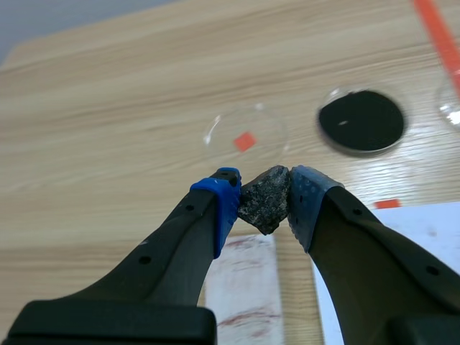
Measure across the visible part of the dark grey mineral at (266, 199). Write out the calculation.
Physical size: about 2.2 cm
Edges: (240, 197), (288, 201)
Apparent size = sqrt((288 - 240)^2 + (201 - 197)^2) = 48 px
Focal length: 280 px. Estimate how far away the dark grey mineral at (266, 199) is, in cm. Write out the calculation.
Depth = focal length * physical size / apparent size = 280 * 2.2 / 48 = 12.8 cm
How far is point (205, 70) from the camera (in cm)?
36.5
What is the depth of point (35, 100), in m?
0.419
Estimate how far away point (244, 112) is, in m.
0.322
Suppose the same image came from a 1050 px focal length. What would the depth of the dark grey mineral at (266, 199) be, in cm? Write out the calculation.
Depth = focal length * physical size / apparent size = 1050 * 2.2 / 48 = 48.1 cm
